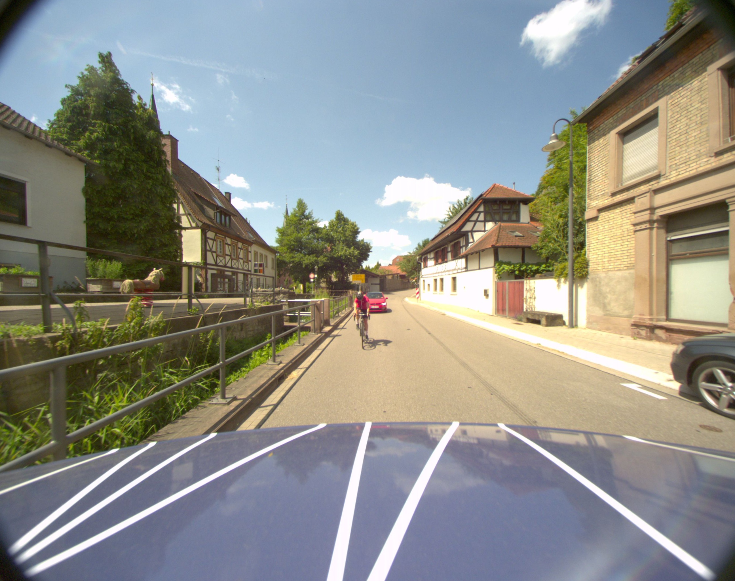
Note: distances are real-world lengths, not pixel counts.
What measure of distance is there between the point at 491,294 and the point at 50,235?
20867 millimetres

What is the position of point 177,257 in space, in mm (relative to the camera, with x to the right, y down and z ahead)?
(-12259, -2295, 16489)

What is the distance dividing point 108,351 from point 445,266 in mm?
21802

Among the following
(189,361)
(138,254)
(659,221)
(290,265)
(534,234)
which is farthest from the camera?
(290,265)

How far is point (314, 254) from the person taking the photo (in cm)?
4218

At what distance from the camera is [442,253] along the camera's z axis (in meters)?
23.0

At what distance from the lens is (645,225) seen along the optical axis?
6.66m

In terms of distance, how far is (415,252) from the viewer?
3758 cm

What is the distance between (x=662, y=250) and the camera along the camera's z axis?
21.5 ft

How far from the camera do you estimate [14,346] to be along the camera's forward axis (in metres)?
2.55

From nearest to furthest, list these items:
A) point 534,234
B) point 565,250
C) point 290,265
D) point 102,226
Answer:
point 565,250
point 102,226
point 534,234
point 290,265

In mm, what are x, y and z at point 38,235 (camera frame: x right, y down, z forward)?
(-13572, -2370, 10598)

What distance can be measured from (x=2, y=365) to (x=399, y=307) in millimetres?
21866

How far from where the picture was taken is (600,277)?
320 inches

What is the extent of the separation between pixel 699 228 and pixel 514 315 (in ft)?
24.2

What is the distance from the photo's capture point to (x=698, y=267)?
5.99m

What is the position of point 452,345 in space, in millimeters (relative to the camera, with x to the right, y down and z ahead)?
(2493, 1529, 7659)

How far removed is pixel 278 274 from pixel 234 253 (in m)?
13.0

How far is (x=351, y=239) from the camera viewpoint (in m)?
43.8

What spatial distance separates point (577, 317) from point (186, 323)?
37.4ft

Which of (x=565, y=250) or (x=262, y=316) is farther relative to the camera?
(x=565, y=250)

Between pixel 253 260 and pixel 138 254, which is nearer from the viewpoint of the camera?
pixel 138 254

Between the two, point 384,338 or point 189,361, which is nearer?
point 189,361
